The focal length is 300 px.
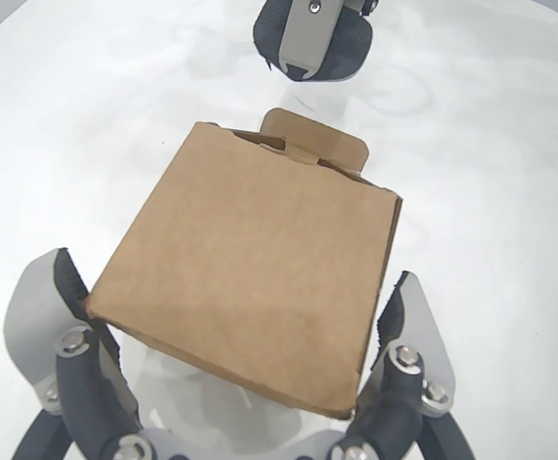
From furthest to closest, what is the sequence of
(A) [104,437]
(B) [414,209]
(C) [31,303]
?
(B) [414,209] → (C) [31,303] → (A) [104,437]

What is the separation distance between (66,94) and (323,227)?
0.240m

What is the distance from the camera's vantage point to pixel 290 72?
0.153 meters

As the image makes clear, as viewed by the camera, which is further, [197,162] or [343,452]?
[197,162]

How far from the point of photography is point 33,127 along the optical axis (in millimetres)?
201

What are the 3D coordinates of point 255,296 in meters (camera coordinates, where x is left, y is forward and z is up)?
(0.007, 0.084, -0.019)

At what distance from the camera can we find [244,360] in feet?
0.247

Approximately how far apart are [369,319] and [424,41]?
0.341m

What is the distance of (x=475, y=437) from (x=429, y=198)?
0.149 metres

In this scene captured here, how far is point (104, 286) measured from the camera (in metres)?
0.081

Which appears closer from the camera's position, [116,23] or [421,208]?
[421,208]

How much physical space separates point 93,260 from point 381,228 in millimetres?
153

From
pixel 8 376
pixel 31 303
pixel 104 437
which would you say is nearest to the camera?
pixel 104 437

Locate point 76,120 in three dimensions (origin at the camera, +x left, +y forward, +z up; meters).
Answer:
(0.148, 0.210, 0.082)

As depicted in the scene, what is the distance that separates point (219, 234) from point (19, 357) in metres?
0.065

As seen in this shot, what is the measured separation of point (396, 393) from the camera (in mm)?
73

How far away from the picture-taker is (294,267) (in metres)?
0.091

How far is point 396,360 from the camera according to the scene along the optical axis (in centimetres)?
8.2

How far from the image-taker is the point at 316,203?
0.103 meters

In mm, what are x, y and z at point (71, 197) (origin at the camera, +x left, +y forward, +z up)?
(132, 179, 22)

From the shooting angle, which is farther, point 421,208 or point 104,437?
point 421,208

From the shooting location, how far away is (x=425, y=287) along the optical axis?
0.191m

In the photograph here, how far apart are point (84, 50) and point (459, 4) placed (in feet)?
1.362
